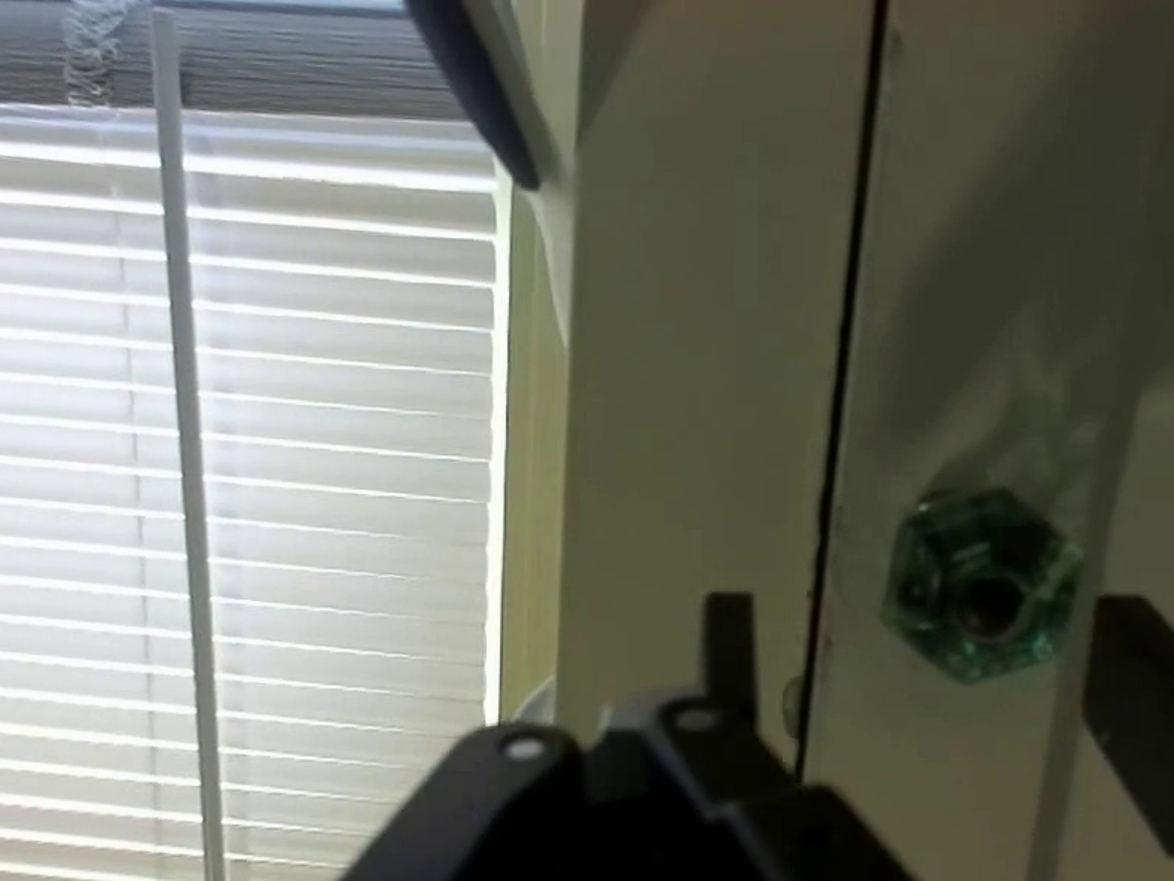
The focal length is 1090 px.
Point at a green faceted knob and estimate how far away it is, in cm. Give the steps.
Location: (985, 567)
Opposite edges: (964, 680), (1001, 490)
Size in the image = √((1001 − 964)² + (680 − 490)²) = 194 px
Actual size ≈ 3.2 cm
Depth = focal length × actual size ÷ size in the image = 1090 × 3.2 ÷ 194 = 18.0 cm
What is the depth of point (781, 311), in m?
0.170
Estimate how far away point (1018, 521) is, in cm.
17.8
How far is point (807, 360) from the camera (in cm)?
17.2
